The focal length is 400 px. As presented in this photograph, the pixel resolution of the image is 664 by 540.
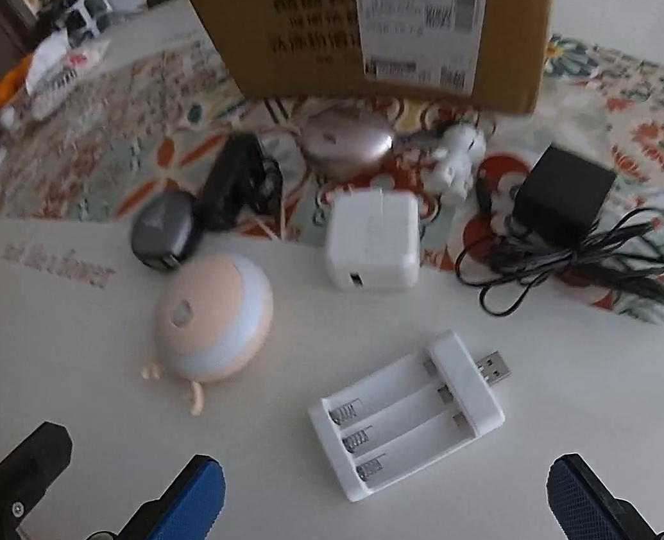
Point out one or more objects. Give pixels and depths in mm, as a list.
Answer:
- white cube charger (372,247): 182 mm
- white battery charger (408,414): 164 mm
- rose oval case (348,138): 224 mm
- small white figurine (457,158): 203 mm

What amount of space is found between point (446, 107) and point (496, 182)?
0.077 meters

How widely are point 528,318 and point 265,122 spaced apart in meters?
0.243

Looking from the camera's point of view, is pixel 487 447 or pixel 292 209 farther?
pixel 292 209

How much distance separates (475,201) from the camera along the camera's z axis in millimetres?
212

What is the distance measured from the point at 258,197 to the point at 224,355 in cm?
10.6

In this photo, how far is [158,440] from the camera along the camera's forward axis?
19.5cm

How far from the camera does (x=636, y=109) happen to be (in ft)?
0.736

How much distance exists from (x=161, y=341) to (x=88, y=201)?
238 mm

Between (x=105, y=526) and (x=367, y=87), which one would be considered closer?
(x=105, y=526)

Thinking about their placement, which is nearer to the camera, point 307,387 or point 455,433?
point 455,433

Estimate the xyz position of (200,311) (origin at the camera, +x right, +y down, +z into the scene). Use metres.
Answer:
(-0.064, 0.018, 0.184)

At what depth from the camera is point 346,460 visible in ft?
0.496

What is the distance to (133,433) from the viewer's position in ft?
0.663

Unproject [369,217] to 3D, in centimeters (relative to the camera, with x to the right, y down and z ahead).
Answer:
(1.8, -2.5, 18.9)

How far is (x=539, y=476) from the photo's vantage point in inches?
5.37

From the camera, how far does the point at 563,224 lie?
0.168m

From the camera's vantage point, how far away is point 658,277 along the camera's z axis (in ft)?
0.530
